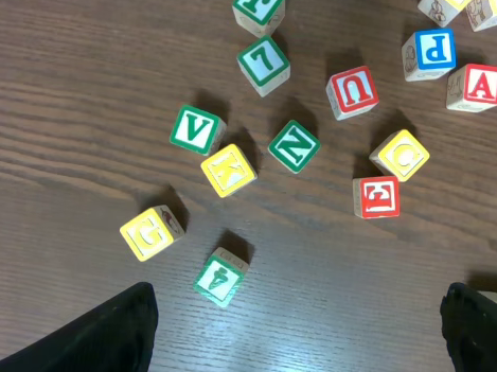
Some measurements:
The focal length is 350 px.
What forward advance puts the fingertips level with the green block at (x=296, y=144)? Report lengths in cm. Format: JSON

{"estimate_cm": 17.1}

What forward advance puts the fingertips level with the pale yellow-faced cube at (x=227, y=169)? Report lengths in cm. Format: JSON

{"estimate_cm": 16.1}

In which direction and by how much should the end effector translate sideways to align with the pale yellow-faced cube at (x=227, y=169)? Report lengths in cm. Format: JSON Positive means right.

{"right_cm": -5.1}

